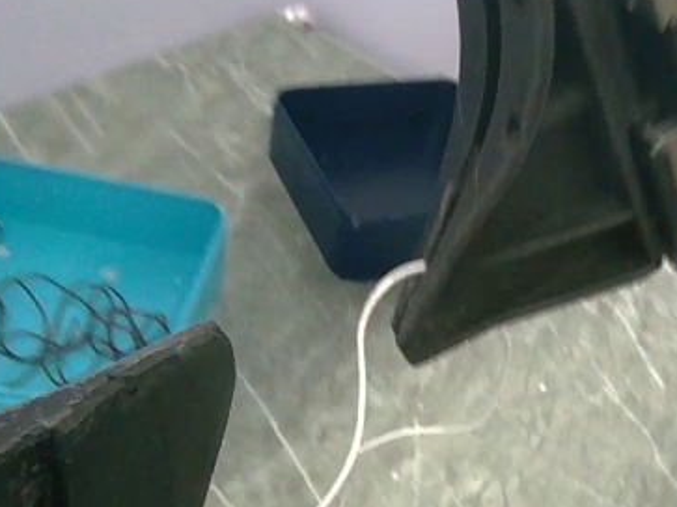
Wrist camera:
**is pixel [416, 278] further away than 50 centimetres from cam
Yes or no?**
no

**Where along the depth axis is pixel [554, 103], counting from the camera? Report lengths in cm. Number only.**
19.2

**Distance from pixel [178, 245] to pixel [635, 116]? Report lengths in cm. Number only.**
46.4

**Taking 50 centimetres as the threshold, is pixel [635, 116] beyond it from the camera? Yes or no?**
no

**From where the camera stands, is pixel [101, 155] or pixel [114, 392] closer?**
pixel [114, 392]

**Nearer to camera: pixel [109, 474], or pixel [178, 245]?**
pixel [109, 474]

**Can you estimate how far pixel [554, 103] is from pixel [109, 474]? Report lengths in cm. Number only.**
13.3

